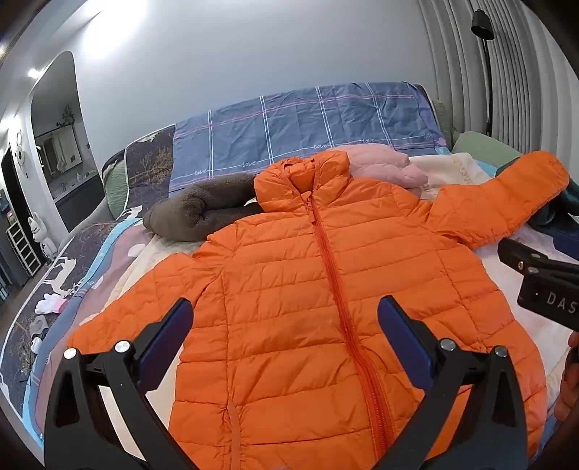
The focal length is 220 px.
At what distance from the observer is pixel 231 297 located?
1.017 feet

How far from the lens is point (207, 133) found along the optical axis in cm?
108.2

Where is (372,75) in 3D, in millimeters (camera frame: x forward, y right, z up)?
(1057, 538, 1008)

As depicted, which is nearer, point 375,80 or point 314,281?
point 314,281

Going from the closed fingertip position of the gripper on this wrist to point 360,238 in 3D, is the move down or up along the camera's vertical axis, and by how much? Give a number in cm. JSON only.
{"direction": "up", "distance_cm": 3.2}

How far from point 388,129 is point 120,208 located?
66.23 inches

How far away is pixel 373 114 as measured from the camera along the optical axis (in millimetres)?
1005

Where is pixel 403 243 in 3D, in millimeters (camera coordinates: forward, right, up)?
(333, 192, -11)

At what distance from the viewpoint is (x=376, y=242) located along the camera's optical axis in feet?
1.162

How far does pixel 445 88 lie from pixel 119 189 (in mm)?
2341

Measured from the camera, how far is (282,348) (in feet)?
0.728

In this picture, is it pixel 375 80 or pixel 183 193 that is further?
pixel 375 80

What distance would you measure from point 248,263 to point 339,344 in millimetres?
206

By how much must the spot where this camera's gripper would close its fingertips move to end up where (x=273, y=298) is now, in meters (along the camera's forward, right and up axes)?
(0.165, -0.017, -0.049)

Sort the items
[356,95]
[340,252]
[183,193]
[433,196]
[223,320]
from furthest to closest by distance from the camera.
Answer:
[356,95]
[433,196]
[183,193]
[340,252]
[223,320]

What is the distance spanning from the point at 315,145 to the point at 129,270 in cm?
95.9

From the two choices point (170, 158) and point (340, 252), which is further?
point (170, 158)

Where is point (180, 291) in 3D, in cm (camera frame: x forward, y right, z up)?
(32.5, -17.1, -8.8)

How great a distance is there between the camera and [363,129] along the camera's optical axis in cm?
101.3

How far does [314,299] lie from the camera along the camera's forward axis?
0.928 feet

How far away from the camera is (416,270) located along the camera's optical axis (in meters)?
0.278

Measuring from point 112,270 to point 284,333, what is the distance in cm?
63.3

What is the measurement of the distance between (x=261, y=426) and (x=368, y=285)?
0.725 feet

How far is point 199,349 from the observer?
0.235 m

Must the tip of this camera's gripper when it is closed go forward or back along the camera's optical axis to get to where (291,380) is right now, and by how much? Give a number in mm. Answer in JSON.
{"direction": "forward", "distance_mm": 56}

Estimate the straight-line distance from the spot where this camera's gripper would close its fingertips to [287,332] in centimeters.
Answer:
12.8

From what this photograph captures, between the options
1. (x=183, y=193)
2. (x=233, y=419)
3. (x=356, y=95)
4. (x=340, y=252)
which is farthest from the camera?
(x=356, y=95)
